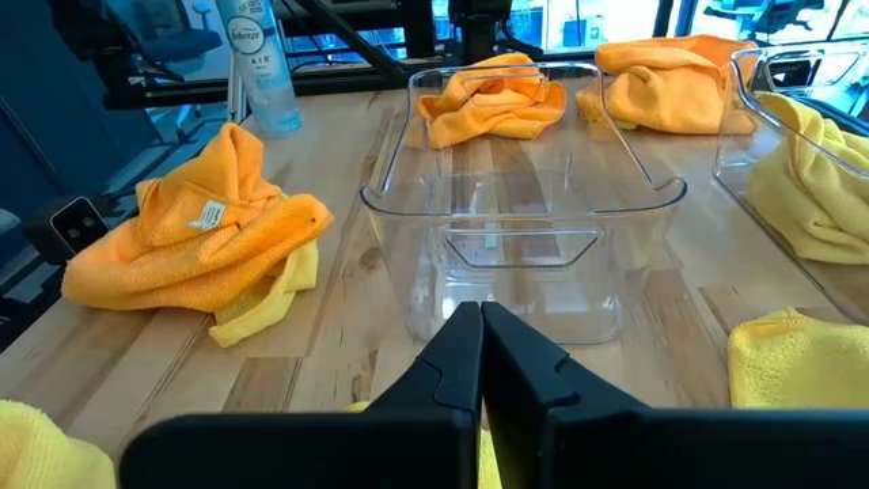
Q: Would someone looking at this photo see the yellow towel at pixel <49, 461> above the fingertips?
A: no
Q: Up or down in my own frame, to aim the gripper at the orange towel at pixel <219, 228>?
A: down
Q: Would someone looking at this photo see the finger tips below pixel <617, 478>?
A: no
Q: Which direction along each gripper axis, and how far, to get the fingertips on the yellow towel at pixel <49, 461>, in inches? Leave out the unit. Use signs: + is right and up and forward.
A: -7.0, -3.8, 1.8
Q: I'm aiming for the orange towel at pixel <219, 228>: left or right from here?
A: left
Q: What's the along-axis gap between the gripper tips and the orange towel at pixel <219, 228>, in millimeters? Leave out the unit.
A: 206
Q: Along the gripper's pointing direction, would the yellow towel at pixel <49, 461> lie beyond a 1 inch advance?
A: yes
